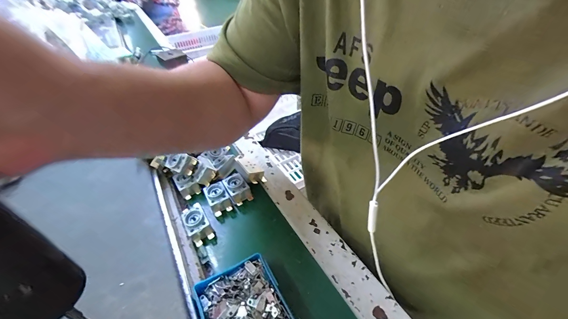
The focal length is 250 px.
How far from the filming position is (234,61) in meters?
0.270

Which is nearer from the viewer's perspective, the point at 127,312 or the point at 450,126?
the point at 450,126

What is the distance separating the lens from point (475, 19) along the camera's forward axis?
143mm

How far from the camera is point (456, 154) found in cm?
17.7

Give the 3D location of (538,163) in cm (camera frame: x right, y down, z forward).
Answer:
(14.4, 0.2, 14.3)

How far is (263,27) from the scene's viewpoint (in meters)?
0.244

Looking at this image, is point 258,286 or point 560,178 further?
point 258,286

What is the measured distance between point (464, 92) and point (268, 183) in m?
0.251

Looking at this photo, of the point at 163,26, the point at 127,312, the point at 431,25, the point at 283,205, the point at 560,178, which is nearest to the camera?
the point at 560,178

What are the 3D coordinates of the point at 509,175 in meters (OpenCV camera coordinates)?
(0.138, 0.010, 0.156)

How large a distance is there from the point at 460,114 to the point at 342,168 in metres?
0.131

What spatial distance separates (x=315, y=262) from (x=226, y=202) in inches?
5.28

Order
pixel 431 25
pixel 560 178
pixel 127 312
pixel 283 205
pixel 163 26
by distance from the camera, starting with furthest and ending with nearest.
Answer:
1. pixel 163 26
2. pixel 283 205
3. pixel 127 312
4. pixel 431 25
5. pixel 560 178

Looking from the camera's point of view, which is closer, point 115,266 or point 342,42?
point 342,42

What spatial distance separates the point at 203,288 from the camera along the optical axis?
24.0 cm

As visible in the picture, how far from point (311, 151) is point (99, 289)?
26.6 centimetres

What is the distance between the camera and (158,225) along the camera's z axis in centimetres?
28.4

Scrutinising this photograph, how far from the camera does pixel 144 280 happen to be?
0.791ft

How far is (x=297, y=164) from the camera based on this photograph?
0.704 meters

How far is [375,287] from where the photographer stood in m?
0.250

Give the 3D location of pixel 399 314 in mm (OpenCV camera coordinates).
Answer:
(105, 141, 231)

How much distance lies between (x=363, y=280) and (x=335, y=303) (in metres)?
0.037

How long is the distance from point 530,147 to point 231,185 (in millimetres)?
292
